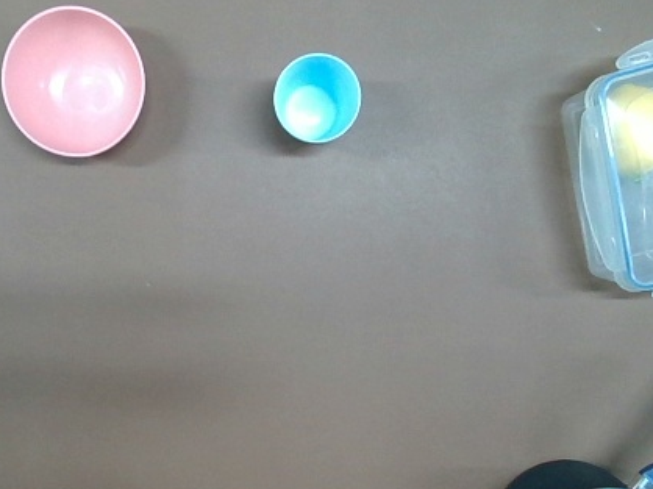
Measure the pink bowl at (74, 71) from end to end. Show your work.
True size ≈ 13.7 cm
Edge pixels: (73, 7), (73, 157)
Apparent size = 157 - 7 = 150 px
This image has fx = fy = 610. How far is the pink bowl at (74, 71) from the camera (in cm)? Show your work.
Depth = focal length * true size / apparent size = 610 * 13.7 / 150 = 55.7 cm
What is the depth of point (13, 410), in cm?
66.9
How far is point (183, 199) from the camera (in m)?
0.626
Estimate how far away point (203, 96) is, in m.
0.608
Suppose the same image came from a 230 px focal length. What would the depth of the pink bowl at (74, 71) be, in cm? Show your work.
Depth = focal length * true size / apparent size = 230 * 13.7 / 150 = 21.0 cm
